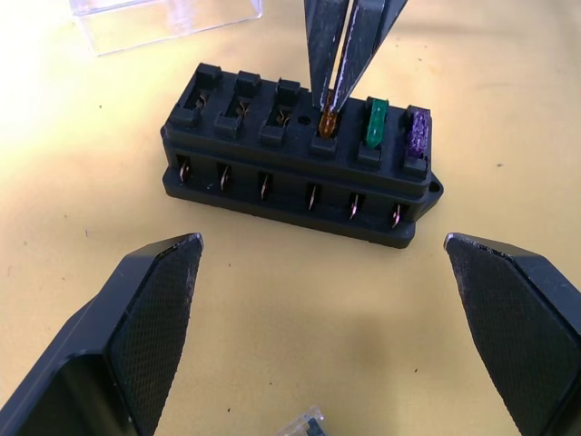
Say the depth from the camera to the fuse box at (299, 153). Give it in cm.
11.5 cm

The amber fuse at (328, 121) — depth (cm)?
11.4 cm

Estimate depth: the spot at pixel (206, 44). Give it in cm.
18.0 cm

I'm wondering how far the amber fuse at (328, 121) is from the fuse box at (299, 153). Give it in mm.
14 mm

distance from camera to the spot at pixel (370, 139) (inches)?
4.5 in

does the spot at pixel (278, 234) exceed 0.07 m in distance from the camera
Yes

